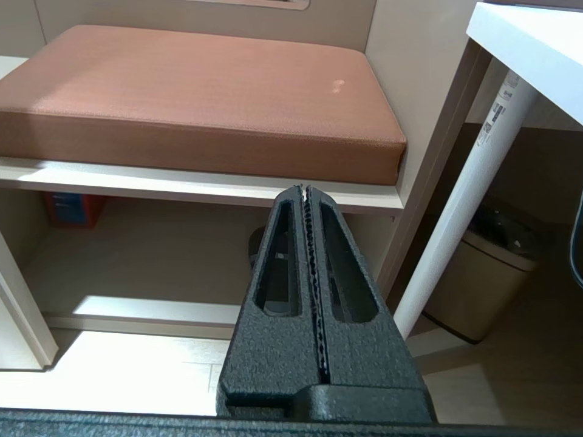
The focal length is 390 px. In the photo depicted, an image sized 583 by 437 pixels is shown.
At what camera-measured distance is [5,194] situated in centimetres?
77.8

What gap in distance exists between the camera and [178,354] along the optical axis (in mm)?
836

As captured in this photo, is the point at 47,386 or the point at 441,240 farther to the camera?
the point at 47,386

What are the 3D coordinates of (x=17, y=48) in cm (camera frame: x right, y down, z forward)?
(-66.7, -41.3, 90.3)

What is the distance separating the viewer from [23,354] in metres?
0.72

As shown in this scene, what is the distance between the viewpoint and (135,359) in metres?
0.81

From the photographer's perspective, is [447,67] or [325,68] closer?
[447,67]

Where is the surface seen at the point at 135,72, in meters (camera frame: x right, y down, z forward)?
(-0.282, -0.263, 0.690)

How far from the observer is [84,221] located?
3.184 ft

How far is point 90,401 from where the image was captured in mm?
741

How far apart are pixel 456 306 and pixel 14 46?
47.85 inches

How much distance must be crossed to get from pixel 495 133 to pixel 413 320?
0.36 metres

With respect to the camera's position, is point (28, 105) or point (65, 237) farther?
point (65, 237)

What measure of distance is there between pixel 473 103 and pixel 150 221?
2.635 ft

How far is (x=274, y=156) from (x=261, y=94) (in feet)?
0.43

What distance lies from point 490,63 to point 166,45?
621 mm

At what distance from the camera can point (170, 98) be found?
631 millimetres

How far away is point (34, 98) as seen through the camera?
582 millimetres

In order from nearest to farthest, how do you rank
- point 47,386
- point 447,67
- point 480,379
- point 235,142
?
point 447,67
point 235,142
point 47,386
point 480,379

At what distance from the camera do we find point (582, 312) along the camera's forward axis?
1.06 m

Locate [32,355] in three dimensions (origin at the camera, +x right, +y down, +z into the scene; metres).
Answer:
(-0.505, 0.267, 0.723)

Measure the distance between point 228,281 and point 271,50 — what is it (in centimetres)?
53.2

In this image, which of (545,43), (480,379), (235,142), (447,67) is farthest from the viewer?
(480,379)
